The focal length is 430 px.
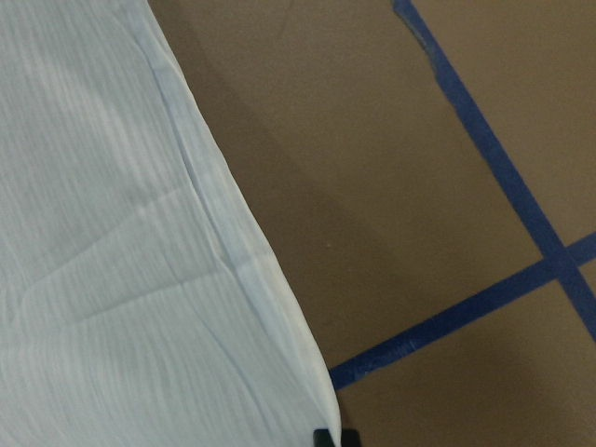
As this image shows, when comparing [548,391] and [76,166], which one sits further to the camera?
[76,166]

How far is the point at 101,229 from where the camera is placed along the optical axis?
0.721 ft

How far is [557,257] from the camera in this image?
0.190 metres

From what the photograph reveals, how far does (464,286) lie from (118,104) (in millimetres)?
194

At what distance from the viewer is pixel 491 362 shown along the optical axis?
0.190 meters

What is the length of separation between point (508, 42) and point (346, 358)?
0.166m

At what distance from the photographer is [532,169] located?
19.4cm

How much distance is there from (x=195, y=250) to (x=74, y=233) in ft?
0.220

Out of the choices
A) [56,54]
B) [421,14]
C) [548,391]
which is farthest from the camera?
[56,54]

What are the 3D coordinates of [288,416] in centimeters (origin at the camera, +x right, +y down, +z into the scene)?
(-0.5, 8.6, 19.1)

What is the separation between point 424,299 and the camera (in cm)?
19.7

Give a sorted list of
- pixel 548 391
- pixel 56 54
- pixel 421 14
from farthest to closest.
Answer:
pixel 56 54 > pixel 421 14 > pixel 548 391

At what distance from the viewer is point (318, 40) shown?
21.5 cm

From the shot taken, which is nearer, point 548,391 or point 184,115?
point 548,391

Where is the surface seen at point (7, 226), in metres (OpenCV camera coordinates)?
(-0.156, 0.002, 0.230)

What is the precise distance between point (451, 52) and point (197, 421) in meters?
0.210

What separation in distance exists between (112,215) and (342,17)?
0.501 ft

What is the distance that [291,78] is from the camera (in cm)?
21.5

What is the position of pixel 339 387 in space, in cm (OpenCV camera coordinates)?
(1.9, 7.7, 19.9)

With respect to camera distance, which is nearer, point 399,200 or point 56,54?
point 399,200

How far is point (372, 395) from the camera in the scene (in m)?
0.196

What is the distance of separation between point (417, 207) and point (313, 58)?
0.295 feet

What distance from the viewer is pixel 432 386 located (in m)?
0.193
